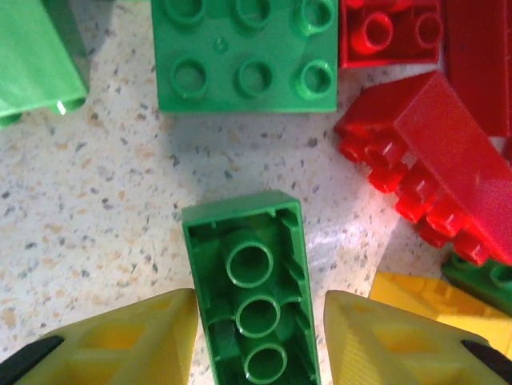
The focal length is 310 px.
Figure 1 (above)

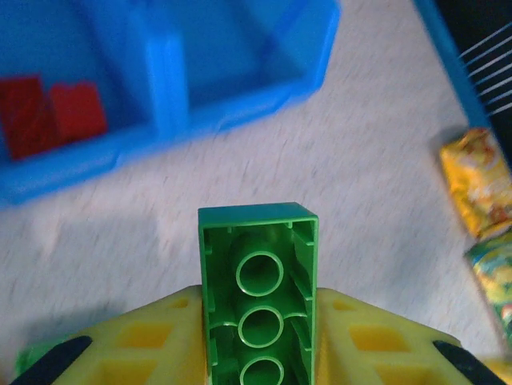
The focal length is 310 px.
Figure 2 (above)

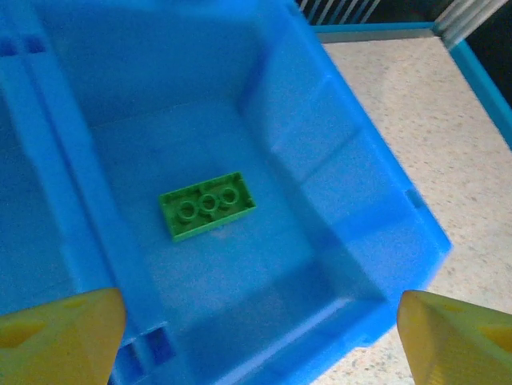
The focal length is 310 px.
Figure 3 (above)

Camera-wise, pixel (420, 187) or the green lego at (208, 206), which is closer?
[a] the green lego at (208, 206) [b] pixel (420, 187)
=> a
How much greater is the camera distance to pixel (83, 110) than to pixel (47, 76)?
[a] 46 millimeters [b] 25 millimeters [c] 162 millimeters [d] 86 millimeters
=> d
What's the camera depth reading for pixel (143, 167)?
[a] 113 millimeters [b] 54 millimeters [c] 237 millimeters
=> c
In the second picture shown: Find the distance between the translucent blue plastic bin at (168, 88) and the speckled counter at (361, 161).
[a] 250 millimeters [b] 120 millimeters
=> a
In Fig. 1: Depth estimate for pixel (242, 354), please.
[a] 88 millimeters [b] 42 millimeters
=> a
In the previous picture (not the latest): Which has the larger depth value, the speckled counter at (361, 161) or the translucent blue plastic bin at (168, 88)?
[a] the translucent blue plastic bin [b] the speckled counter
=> b
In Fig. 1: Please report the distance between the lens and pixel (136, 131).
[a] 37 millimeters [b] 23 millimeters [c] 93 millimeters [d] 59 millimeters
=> c
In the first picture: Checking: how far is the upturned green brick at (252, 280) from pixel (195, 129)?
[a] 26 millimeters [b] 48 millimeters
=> b
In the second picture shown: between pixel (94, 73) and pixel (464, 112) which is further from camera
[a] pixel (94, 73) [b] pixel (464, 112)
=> b
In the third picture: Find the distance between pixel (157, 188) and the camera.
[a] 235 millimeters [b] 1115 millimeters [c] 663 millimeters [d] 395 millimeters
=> a
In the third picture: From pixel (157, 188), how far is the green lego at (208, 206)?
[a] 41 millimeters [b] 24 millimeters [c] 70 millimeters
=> a
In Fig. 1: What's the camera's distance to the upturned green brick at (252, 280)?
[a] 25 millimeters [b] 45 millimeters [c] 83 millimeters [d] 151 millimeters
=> c
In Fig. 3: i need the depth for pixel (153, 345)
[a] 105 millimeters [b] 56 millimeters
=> a
